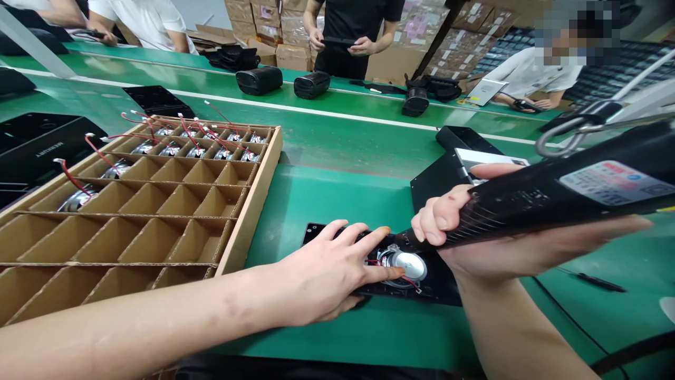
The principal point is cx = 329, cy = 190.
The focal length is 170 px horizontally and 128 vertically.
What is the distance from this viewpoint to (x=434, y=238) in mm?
137

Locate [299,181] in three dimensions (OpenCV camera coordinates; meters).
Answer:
(-0.067, -0.028, 0.373)

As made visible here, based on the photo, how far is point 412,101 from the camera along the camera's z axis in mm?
713

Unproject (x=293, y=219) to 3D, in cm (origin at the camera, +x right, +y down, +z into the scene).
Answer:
(-6.5, 7.1, 30.7)

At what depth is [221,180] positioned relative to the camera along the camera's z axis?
285 mm

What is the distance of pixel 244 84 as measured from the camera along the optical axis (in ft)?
2.174

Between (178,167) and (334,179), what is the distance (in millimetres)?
300

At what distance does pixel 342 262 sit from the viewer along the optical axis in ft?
0.561

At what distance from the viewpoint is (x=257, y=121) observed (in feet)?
1.818

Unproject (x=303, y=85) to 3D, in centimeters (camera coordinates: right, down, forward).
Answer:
(-10.6, -58.2, 69.0)

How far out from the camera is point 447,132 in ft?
1.810

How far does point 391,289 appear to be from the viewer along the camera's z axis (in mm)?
226

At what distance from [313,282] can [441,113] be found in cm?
132.0

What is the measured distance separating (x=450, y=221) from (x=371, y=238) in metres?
0.101

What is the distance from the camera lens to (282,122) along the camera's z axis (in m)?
0.572
